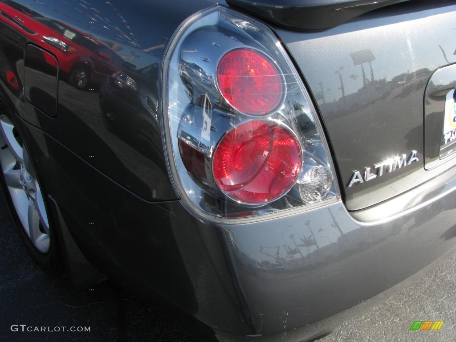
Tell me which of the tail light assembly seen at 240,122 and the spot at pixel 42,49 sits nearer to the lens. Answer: the tail light assembly seen at 240,122
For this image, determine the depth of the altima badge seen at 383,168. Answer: It's about 159.5 centimeters away.
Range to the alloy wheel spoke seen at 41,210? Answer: Close to 210.2 centimeters.
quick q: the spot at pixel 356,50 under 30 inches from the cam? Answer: no
